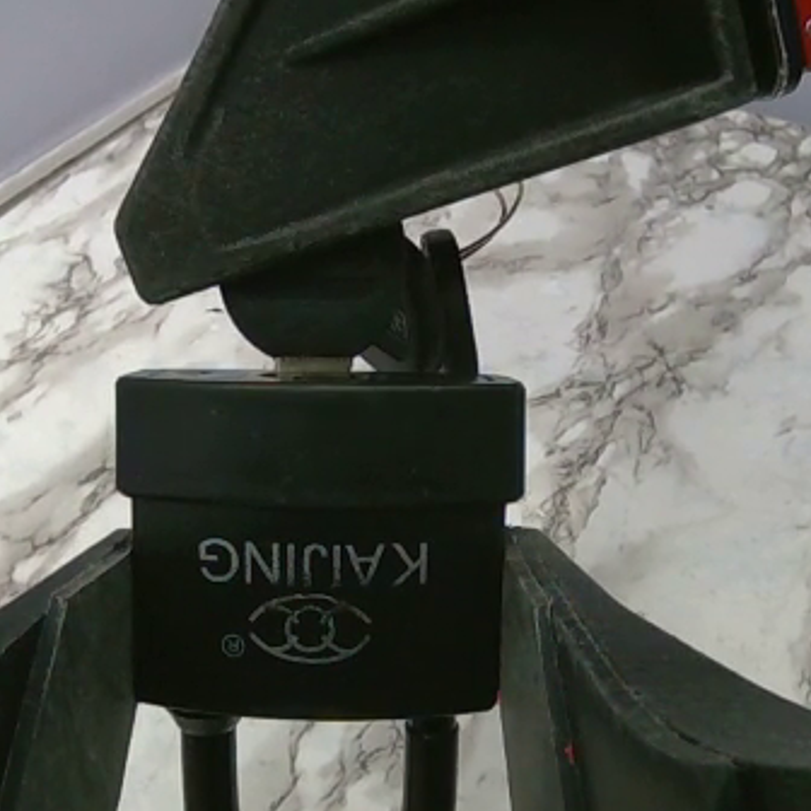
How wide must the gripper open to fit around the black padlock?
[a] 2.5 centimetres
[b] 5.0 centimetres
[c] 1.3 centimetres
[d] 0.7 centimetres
[b]
